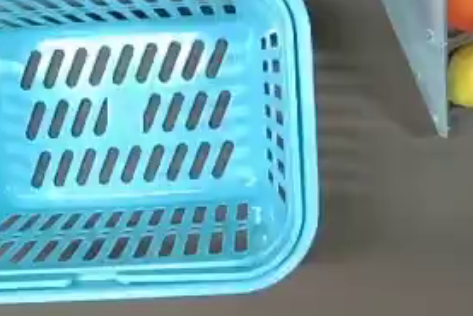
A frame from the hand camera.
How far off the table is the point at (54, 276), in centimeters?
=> It's 16.8cm up.
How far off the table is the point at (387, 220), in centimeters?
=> Its height is 0.0cm.
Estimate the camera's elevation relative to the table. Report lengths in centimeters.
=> The camera is at 62.3cm.
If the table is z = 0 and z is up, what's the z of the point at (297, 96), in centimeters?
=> It's 17.6cm up.
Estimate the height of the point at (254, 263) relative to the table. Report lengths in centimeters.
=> Its height is 16.7cm.
